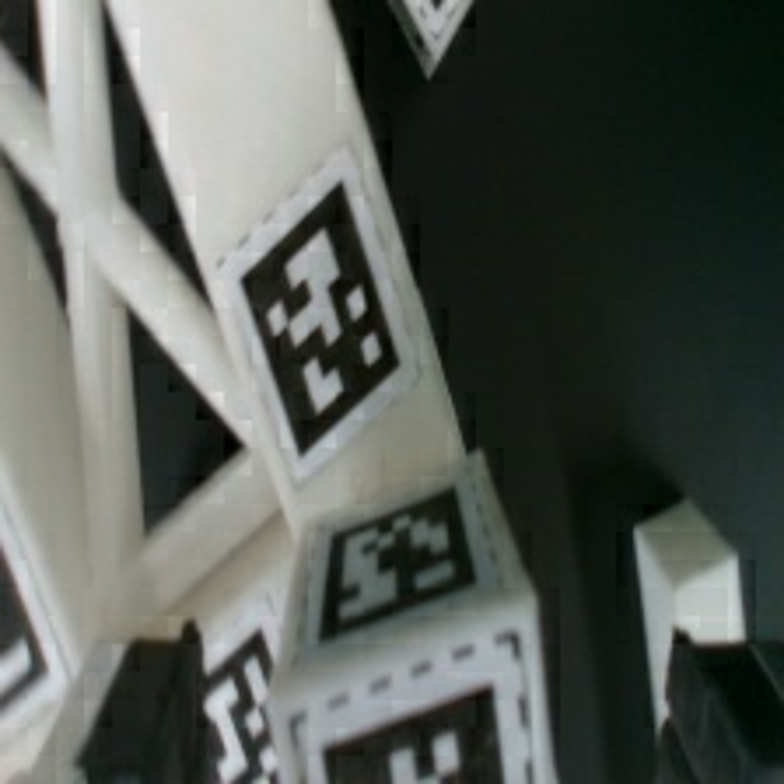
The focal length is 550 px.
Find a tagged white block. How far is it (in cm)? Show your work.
Location: (691, 579)
Edges: (647, 617), (740, 606)
Apparent span = sqrt((740 - 647)^2 + (617 - 606)^2) = 94 px
Actual span: about 3.1 cm
Distance = focal length * actual span / apparent span = 550 * 3.1 / 94 = 18.1 cm
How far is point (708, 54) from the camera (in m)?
0.185
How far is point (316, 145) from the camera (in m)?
0.090
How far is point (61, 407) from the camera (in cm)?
11.0
